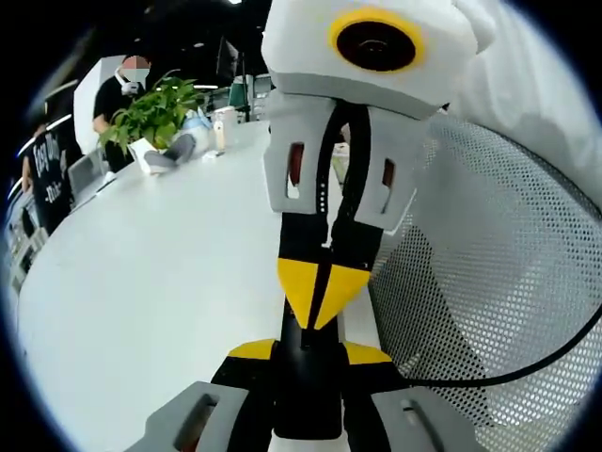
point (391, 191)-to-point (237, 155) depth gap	15 inches.
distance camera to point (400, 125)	3 inches.
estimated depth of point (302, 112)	3 inches.
